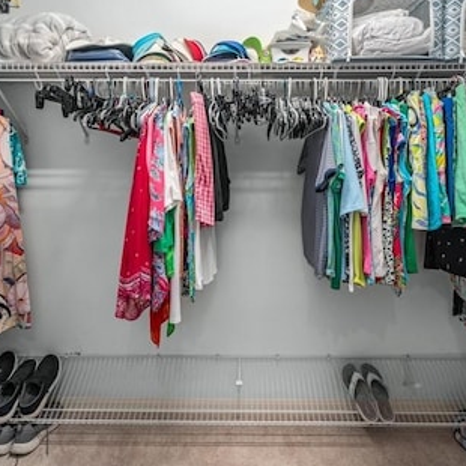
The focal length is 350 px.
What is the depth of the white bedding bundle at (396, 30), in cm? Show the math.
Edges: (350, 35), (433, 32)
Physical size parallel to the image plane ~ 35.8 cm
Size in the image = sqrt((433 - 350)**2 + (35 - 32)**2) = 83 px
Depth = focal length * physical size / size in the image = 350 * 35.8 / 83 = 151.0 cm
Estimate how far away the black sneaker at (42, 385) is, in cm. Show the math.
Edges: (53, 354), (26, 416)
Physical size parallel to the image plane ~ 34.9 cm
Size in the image = sqrt((53 - 26)**2 + (416 - 354)**2) = 68 px
Depth = focal length * physical size / size in the image = 350 * 34.9 / 68 = 179.6 cm
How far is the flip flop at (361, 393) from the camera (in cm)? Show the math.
Edges: (346, 363), (372, 423)
Physical size parallel to the image plane ~ 33.9 cm
Size in the image = sqrt((372 - 346)**2 + (423 - 363)**2) = 65 px
Depth = focal length * physical size / size in the image = 350 * 33.9 / 65 = 182.5 cm
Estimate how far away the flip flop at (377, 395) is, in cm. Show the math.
Edges: (368, 363), (390, 422)
Physical size parallel to the image plane ~ 32.9 cm
Size in the image = sqrt((390 - 368)**2 + (422 - 363)**2) = 63 px
Depth = focal length * physical size / size in the image = 350 * 32.9 / 63 = 182.8 cm
